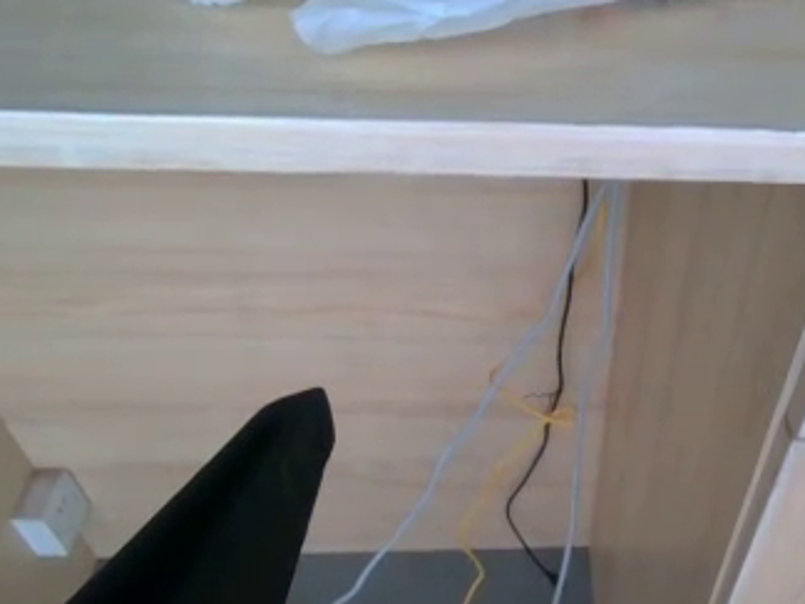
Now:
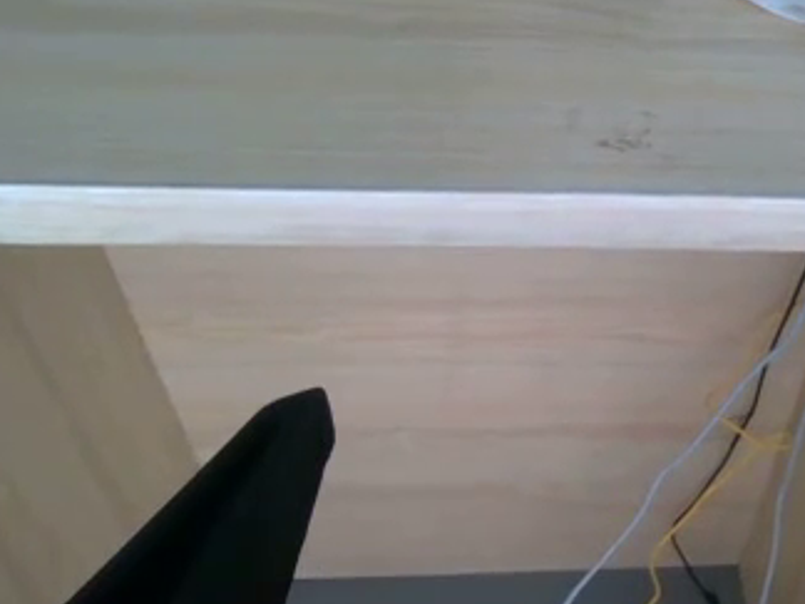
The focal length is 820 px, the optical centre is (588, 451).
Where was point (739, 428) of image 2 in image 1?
[537, 407]
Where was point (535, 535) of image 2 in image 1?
[373, 514]
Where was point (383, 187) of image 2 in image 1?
out of view
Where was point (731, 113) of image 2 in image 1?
[5, 36]
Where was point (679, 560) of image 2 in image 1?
[514, 542]
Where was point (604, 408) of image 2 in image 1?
[413, 385]
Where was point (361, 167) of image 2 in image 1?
out of view
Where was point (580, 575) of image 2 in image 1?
[425, 555]
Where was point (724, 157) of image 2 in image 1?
out of view
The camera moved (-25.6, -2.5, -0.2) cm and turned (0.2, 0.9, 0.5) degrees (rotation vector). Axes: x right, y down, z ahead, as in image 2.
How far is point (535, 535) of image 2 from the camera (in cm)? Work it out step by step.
Same point in image 1: (373, 514)
Lens distortion: small
Without the rotation = (373, 514) rotated by (-0.2, -0.9, -0.5) degrees = (360, 519)
Shift in x = 360 - 535 = -175 px
Pixels from centre = 360 - 588 = -228 px
Depth = (focal length * move right - pixels from centre * move ahead) / shift = (820 * (-25.6) - (-228) * (-0.2)) / (-175) = (-20992 - 45.6) / (-175) = -21037.6 / (-175) = 120.2 cm
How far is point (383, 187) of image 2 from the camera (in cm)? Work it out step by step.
Same point in image 1: out of view, so can't triangulate
Depth ≈ 24.3 cm
